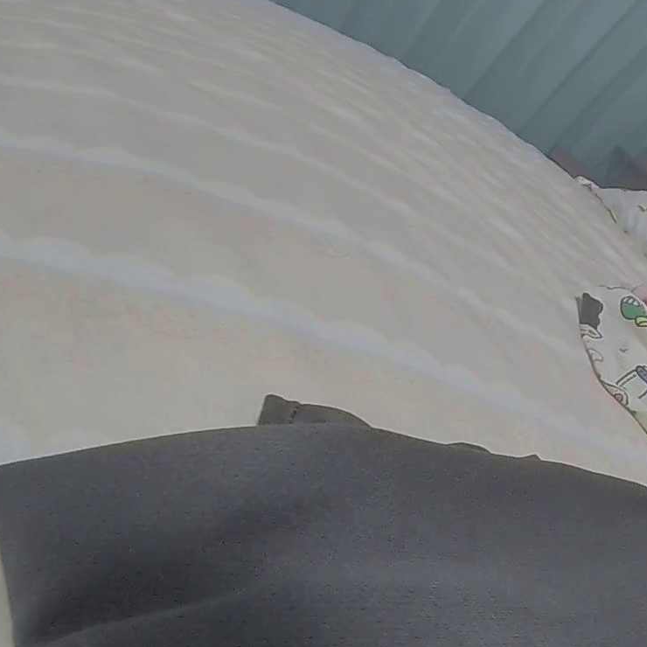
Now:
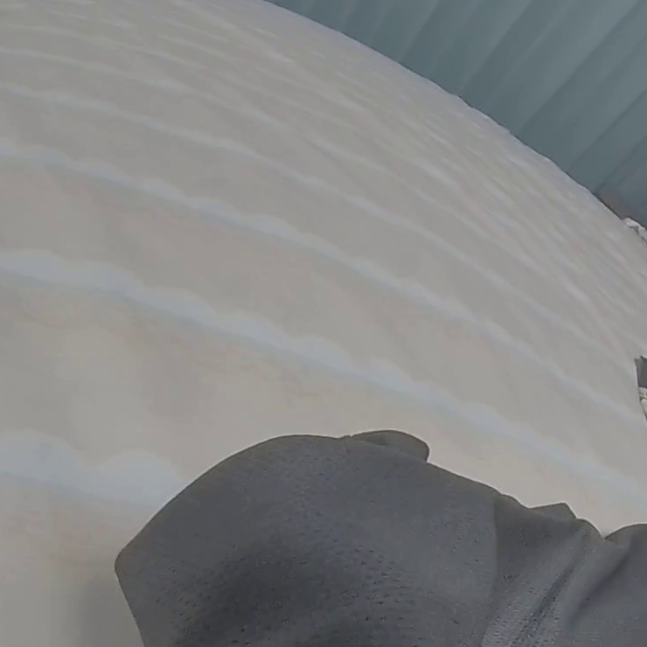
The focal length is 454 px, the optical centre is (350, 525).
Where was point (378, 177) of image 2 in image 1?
[263, 112]
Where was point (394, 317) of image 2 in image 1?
[243, 234]
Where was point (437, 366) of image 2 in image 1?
[293, 282]
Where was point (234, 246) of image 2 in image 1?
[52, 176]
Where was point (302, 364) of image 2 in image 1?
[100, 283]
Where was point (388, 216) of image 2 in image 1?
[264, 144]
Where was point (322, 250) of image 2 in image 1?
[163, 174]
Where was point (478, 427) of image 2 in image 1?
[342, 346]
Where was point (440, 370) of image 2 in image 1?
[296, 286]
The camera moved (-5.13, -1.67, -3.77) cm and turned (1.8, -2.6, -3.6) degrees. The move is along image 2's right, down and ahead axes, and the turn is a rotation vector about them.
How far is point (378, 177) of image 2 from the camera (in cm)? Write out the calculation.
In image 1: (263, 112)
Lens distortion: too large to triangulate
Depth ~ 28.7 cm
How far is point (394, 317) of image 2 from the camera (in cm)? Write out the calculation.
In image 1: (243, 234)
Lens distortion: too large to triangulate
Depth ~ 21.0 cm
